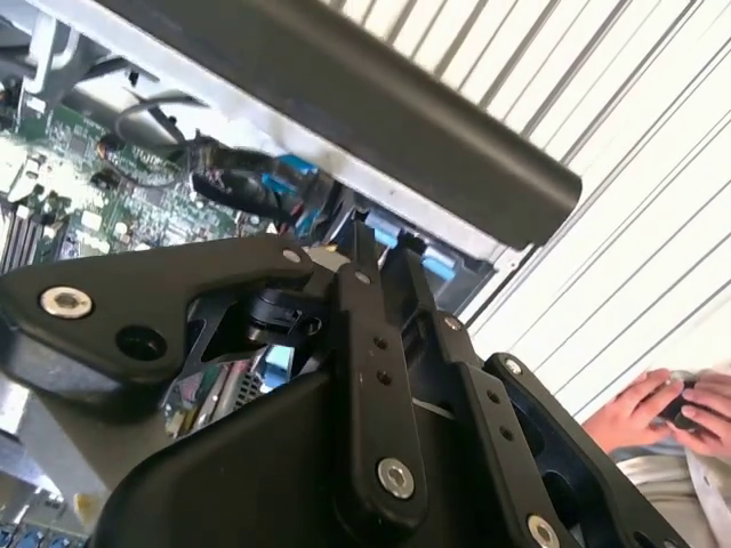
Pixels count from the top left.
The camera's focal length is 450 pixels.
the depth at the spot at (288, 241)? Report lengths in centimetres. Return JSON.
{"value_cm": 11.9}
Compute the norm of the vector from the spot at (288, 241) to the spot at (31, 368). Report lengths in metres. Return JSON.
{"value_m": 0.066}
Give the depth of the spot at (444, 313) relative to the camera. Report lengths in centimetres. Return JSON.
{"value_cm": 12.9}
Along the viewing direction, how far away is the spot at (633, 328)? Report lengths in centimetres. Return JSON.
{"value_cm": 42.3}
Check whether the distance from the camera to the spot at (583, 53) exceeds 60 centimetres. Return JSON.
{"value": false}
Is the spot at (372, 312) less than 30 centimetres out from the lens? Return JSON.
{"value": true}
